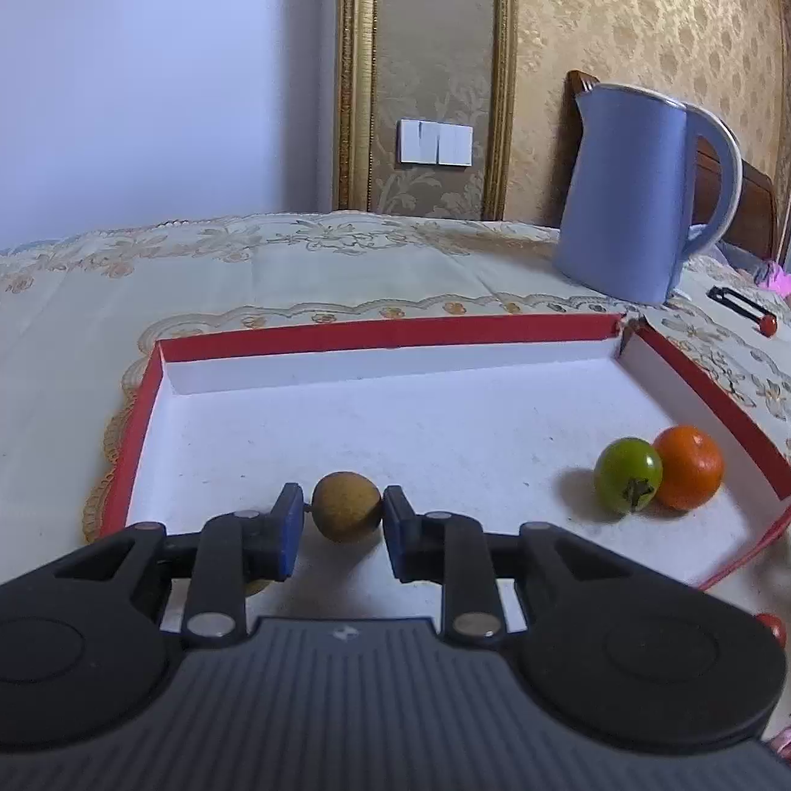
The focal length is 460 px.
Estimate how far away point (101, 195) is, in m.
0.723
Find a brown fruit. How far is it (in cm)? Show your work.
Pixel: (347, 506)
Endpoints: (345, 471), (345, 542)
Span in pixels = 542 - 471 = 71 px
Real span ~ 2.4 cm
Depth = focal length * real span / span in pixels = 460 * 2.4 / 71 = 15.5 cm
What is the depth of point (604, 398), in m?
0.253
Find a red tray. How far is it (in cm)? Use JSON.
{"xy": [388, 331], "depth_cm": 25.3}
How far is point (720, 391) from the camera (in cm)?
20.9
